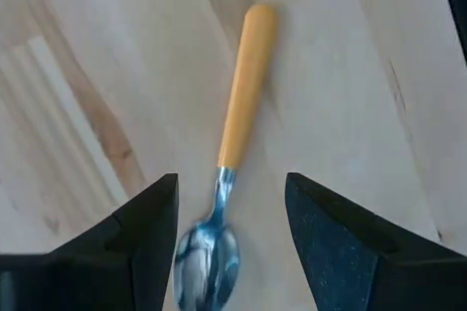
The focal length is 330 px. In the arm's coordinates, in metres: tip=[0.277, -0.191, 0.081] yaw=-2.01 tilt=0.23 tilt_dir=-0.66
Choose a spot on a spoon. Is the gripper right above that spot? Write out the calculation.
Spoon: pixel (207, 255)
Spot straight below the gripper: (215, 144)
Error right in the picture ≈ -0.006 m
Error up in the picture ≈ -0.068 m
Picture right, in the arm's axes = (cos(yaw), sin(yaw)) = (cos(-2.01), sin(-2.01)) = (-0.425, -0.905)
Picture up, in the arm's axes = (-sin(yaw), cos(yaw)) = (0.905, -0.425)
Move = error right × picture right + error up × picture up = -0.006 × (-0.425, -0.905) + (-0.068) × (0.905, -0.425) = (-0.059, 0.034) m
New position = tip + move = (0.277, -0.191) + (-0.059, 0.034) = (0.218, -0.157) m
Length of the move = √((-0.059)² + 0.034²) = 0.068 m
Lined up (within 0.02 m)? 0.068 ≥ 0.02, so no
